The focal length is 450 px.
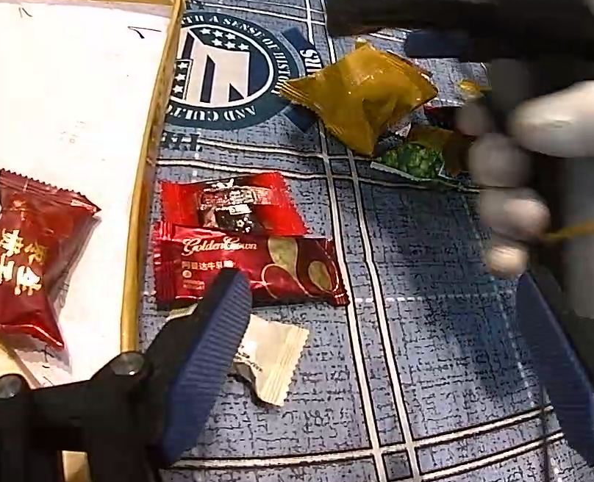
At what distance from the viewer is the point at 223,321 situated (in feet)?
0.35

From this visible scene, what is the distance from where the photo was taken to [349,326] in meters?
0.20

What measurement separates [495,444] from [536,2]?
7.24 inches

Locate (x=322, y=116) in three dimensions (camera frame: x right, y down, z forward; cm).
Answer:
(1.4, -7.1, 25.1)

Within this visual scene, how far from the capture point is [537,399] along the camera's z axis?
195 mm

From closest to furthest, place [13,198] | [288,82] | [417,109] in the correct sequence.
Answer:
[13,198] → [288,82] → [417,109]

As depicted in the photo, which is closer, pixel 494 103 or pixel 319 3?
pixel 494 103

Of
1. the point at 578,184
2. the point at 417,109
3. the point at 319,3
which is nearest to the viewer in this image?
the point at 578,184

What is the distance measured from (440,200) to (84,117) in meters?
0.21

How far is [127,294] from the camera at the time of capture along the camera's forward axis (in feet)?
0.46

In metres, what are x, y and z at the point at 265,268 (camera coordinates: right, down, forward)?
(-0.013, 0.012, 0.188)

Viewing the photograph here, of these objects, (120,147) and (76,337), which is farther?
(120,147)

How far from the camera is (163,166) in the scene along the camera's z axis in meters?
0.22

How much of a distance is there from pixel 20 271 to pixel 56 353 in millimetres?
37

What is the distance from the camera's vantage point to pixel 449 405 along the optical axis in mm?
186

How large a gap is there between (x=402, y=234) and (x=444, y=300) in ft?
0.14

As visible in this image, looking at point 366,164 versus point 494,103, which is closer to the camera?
point 494,103

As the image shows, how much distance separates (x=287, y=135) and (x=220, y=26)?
4.31 inches

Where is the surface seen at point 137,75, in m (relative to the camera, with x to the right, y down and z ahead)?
(-0.098, -0.092, 0.243)

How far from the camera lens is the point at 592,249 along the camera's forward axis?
0.13m

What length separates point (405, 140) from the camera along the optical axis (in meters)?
0.26

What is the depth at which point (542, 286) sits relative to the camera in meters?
0.10

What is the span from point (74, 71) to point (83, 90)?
0.02 m
